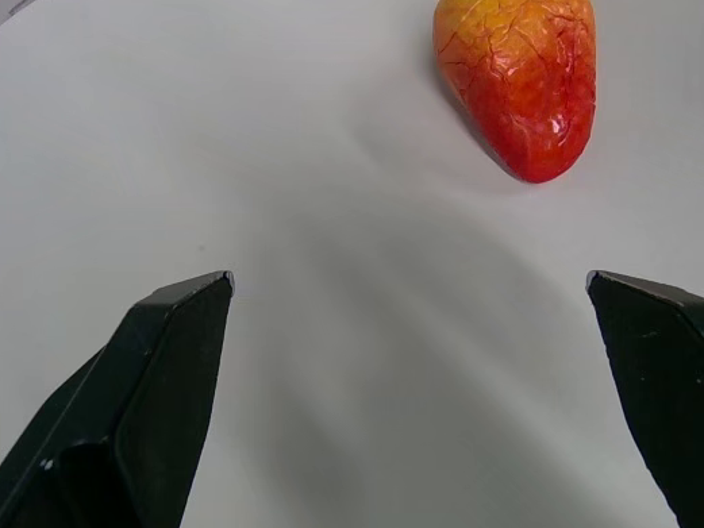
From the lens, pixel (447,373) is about 16cm away.
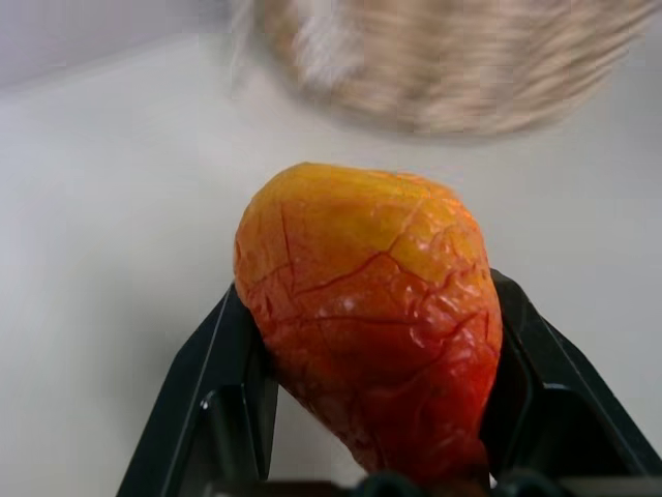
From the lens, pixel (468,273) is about 6cm away.
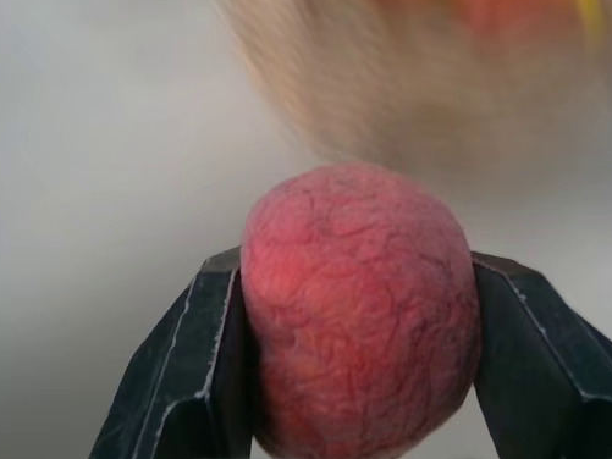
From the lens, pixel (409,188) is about 8cm away.
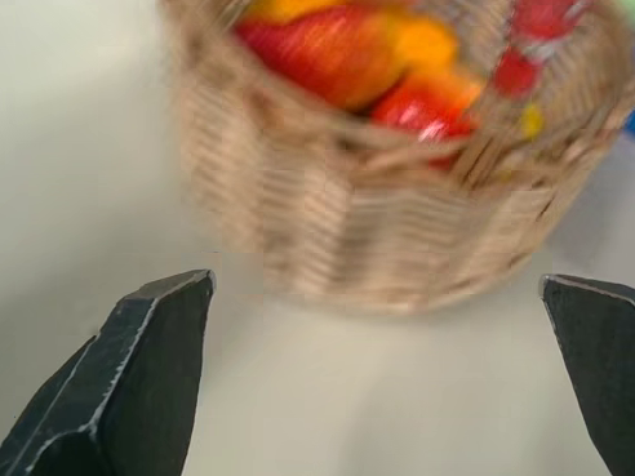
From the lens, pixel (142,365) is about 7cm away.
